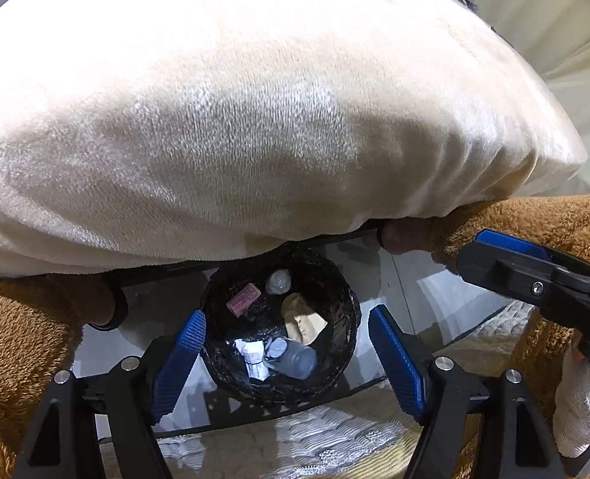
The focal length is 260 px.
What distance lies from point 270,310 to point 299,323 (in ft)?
0.196

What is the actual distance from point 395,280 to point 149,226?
1.912 ft

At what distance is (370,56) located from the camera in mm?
105

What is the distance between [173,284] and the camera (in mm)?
470

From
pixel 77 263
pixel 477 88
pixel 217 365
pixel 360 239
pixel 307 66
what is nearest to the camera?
pixel 307 66

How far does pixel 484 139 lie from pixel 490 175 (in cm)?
7.2

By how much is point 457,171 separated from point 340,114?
0.438ft

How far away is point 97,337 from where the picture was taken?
15.48 inches

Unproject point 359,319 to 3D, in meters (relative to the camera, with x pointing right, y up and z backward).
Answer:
(0.103, -0.128, -0.399)

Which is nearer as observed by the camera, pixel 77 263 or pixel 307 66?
pixel 307 66

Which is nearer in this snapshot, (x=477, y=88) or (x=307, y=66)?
(x=307, y=66)

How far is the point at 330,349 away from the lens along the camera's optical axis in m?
0.424

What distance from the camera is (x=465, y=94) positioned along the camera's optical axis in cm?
13.5

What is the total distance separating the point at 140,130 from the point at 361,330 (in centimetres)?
56.4

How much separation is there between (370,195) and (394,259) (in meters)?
0.488

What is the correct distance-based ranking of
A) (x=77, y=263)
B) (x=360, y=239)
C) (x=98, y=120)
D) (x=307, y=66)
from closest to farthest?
(x=98, y=120) → (x=307, y=66) → (x=77, y=263) → (x=360, y=239)

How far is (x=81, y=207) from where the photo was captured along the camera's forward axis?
0.293ft

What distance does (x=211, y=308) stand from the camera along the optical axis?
1.287ft

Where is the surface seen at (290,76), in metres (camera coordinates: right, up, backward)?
(-0.002, 0.065, -0.091)

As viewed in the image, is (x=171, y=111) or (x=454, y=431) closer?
(x=454, y=431)

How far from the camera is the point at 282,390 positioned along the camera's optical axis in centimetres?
36.3

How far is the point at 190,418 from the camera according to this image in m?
0.395

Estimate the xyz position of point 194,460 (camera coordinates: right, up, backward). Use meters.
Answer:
(-0.115, -0.255, -0.208)
